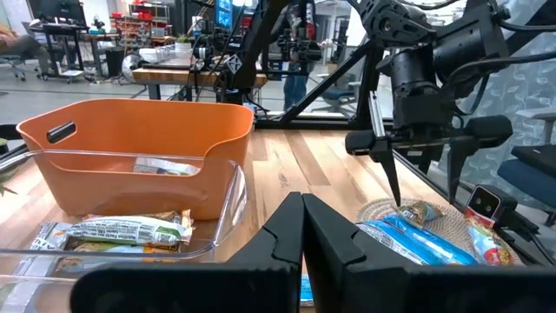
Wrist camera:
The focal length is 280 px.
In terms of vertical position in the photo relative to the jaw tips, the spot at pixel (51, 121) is further up.
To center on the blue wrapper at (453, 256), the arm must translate right.
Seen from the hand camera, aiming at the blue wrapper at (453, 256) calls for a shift down.
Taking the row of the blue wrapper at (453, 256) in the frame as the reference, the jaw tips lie above it.
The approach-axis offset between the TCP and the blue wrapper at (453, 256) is 0.148 m.
